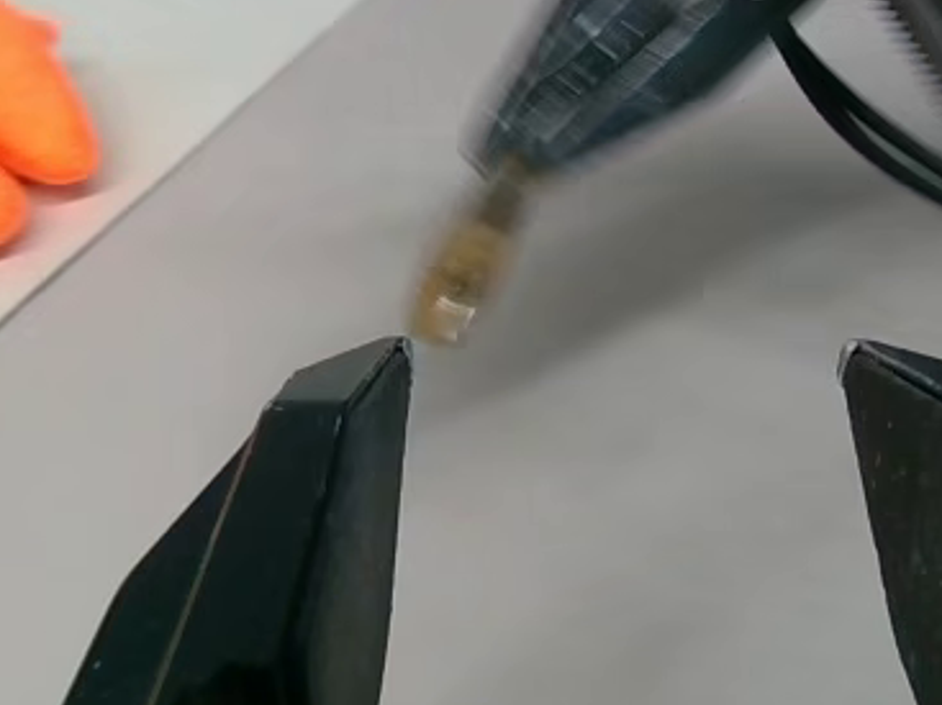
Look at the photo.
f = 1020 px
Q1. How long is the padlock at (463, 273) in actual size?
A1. 3.2 cm

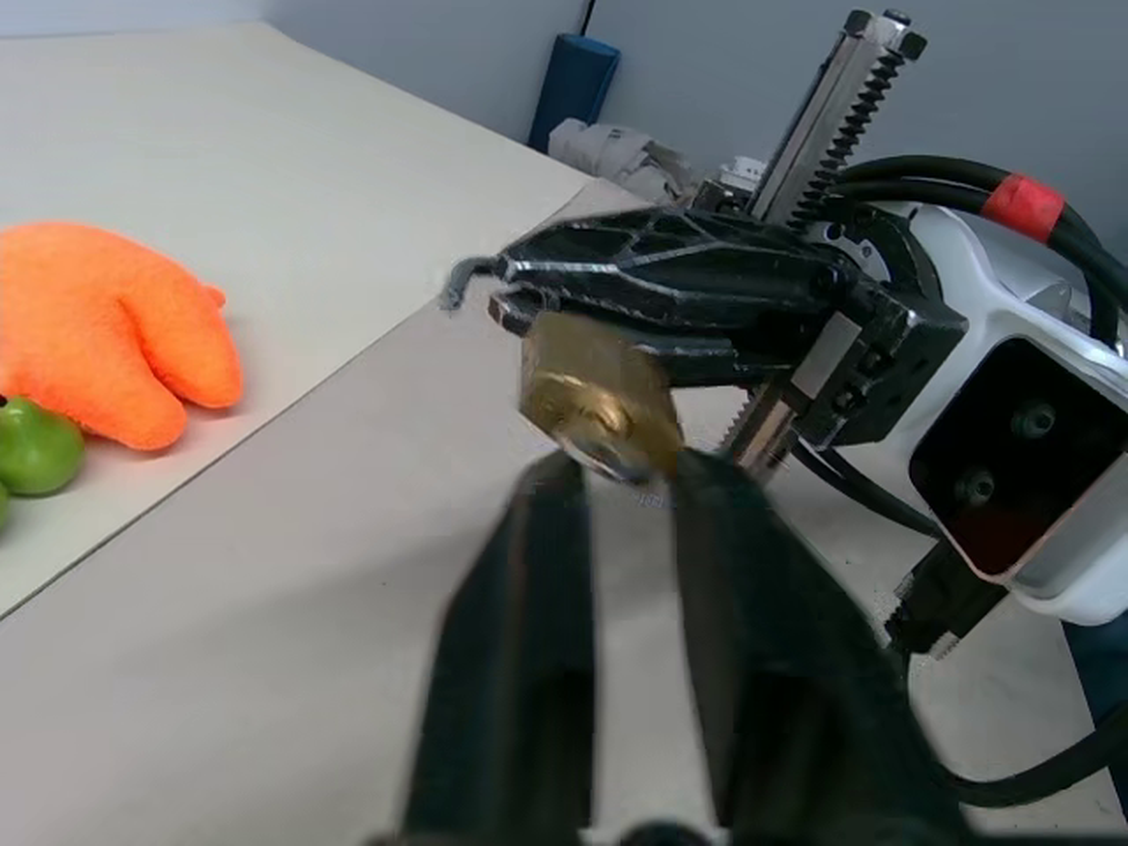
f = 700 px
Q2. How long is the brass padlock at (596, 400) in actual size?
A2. 2.7 cm

